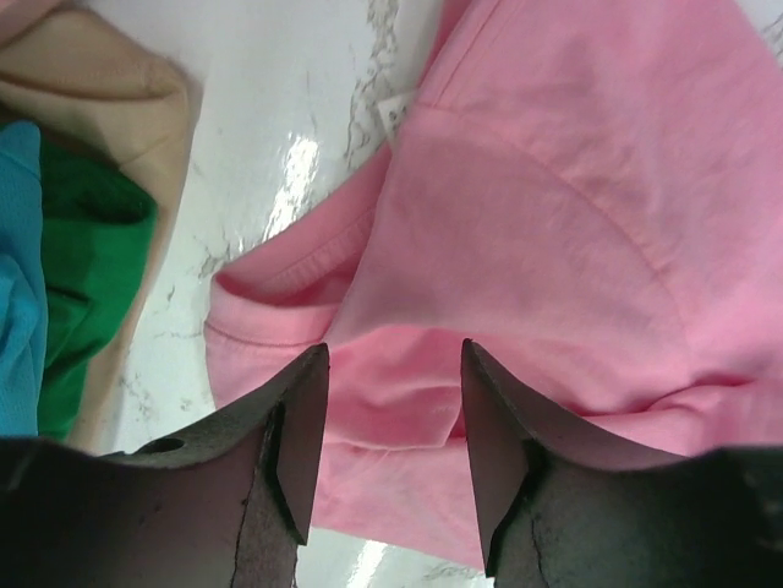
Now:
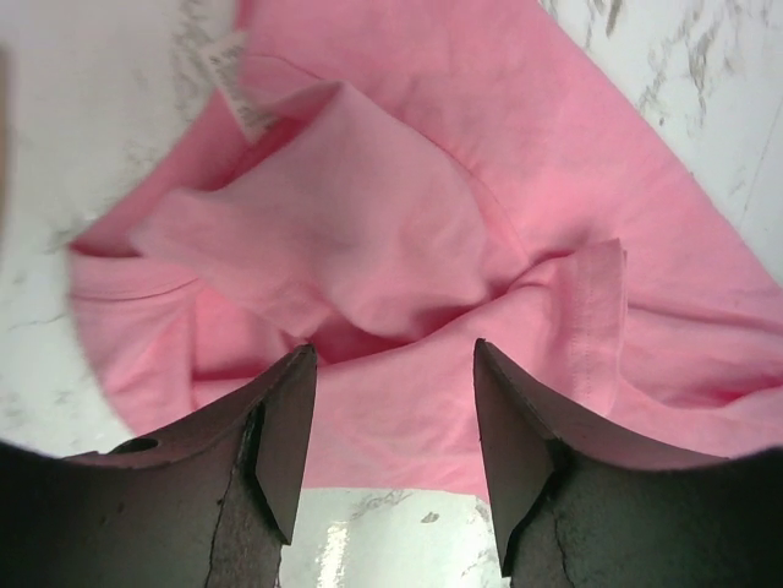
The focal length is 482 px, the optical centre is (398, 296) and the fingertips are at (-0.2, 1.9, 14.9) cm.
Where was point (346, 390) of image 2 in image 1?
[450, 467]
